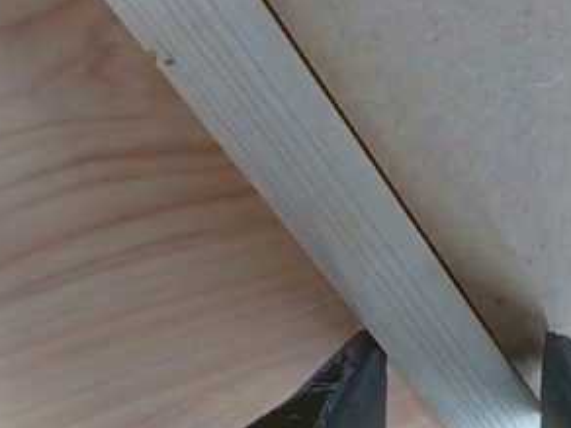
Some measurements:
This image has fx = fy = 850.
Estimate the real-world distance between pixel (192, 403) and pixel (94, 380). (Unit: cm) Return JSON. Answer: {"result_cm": 1.7}
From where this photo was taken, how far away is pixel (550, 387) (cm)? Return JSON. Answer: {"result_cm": 12.2}
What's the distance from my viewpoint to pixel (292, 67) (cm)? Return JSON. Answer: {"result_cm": 12.5}
